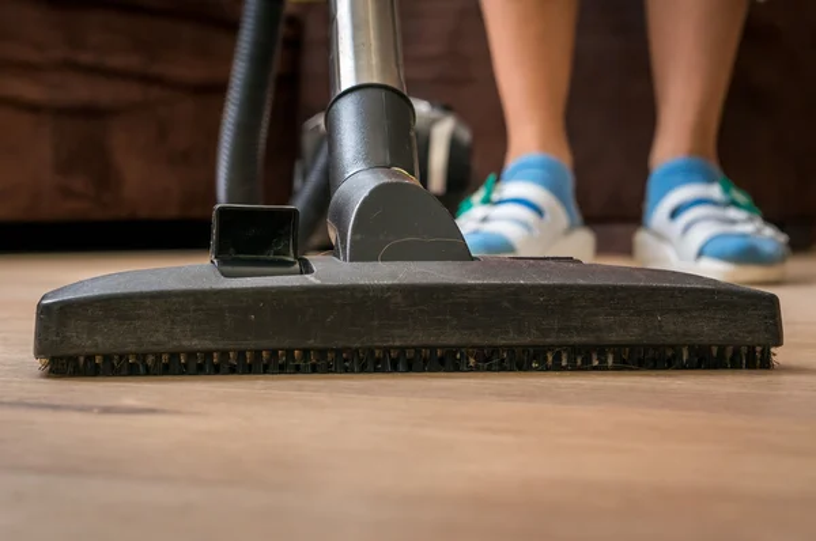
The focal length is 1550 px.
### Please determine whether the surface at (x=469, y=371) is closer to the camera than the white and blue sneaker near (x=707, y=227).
yep

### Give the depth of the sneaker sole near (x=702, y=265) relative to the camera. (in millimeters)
1134 mm

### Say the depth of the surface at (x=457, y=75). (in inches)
66.5 in

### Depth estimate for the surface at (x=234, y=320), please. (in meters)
0.743 m

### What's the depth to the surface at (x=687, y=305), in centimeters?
75.9 cm

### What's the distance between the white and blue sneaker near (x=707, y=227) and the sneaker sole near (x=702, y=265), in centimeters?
2.9 cm

